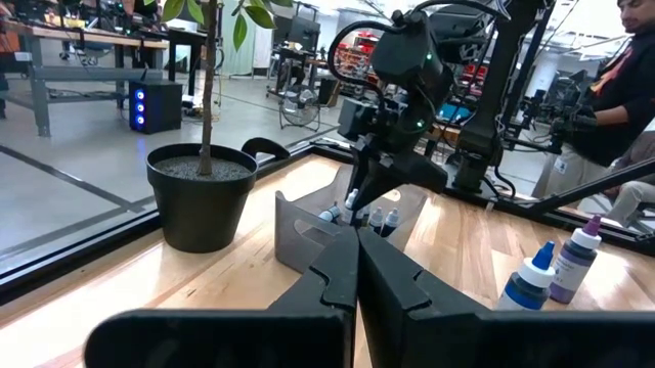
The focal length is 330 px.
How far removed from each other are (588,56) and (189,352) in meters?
3.625

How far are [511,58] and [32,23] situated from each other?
2.834 m

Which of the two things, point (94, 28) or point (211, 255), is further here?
point (94, 28)

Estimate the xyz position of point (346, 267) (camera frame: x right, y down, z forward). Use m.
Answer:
(0.004, 0.018, 0.075)

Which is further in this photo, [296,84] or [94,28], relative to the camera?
[296,84]

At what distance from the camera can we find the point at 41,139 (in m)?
2.474

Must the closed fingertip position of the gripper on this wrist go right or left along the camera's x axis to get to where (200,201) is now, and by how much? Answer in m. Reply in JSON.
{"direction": "left", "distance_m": 0.144}

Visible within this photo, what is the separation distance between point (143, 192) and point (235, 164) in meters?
1.935

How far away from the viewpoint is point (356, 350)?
0.301 meters

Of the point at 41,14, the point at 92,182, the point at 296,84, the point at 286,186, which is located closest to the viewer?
the point at 286,186

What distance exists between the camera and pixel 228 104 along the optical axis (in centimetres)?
408.2

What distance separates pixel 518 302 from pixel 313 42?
178.18 inches

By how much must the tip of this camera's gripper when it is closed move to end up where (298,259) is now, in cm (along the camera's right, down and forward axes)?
(-4.6, 6.0, 26.0)

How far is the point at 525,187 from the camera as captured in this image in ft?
9.003

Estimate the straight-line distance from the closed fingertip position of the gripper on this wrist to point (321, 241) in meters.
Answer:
0.242

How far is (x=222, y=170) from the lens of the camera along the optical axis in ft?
1.314

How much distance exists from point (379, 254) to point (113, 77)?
3.455m

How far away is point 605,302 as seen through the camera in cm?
44.8

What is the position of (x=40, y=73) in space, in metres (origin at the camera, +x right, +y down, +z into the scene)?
(-2.123, -0.842, 2.401)

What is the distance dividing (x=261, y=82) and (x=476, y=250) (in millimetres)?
4675

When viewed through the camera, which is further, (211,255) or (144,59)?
(144,59)

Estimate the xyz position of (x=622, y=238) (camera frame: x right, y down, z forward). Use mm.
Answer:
(554, 96, 620)

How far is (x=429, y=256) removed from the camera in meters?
0.475

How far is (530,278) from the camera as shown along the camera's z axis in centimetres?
30.2

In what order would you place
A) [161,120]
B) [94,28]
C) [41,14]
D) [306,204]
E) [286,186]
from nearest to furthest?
[306,204], [286,186], [41,14], [94,28], [161,120]

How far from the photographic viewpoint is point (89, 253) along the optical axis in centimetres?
33.0

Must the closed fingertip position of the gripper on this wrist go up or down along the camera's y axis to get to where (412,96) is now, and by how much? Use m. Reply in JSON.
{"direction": "up", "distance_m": 0.127}
